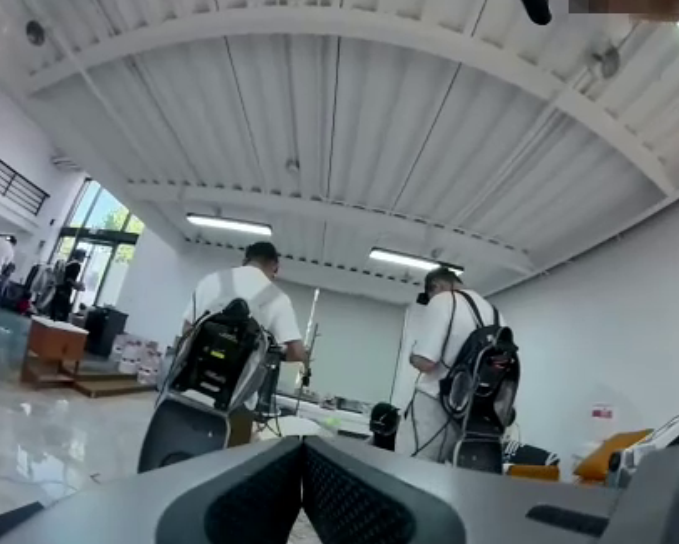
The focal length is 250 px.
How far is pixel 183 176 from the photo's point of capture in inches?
105.13

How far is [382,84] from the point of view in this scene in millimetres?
1544

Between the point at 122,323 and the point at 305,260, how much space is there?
340.6 cm

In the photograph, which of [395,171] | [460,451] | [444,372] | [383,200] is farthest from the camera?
[383,200]

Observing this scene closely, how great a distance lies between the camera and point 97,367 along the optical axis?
7.551 ft

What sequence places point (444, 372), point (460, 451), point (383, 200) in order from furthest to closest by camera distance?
1. point (383, 200)
2. point (444, 372)
3. point (460, 451)

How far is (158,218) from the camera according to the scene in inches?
133.21

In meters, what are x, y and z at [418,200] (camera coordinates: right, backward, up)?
(0.814, -2.576, 0.740)

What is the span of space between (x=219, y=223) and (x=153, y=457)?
9.054ft

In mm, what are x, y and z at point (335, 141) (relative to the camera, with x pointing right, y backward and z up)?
(-13, -2070, 1107)

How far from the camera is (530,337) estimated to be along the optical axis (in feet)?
9.249

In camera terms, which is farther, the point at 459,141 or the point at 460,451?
the point at 459,141

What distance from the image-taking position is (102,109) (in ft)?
5.402

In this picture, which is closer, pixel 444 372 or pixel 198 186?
pixel 444 372

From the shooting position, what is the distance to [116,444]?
48.65 inches

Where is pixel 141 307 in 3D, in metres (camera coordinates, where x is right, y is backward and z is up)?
(-3.376, -3.485, -0.513)

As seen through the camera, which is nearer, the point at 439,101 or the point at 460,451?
the point at 460,451

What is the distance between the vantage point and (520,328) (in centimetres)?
304.2

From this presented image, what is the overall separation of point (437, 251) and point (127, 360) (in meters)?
4.809

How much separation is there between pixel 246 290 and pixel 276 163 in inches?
70.81

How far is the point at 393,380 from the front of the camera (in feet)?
13.209

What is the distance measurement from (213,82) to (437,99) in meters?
1.601

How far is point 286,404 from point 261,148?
3478 millimetres
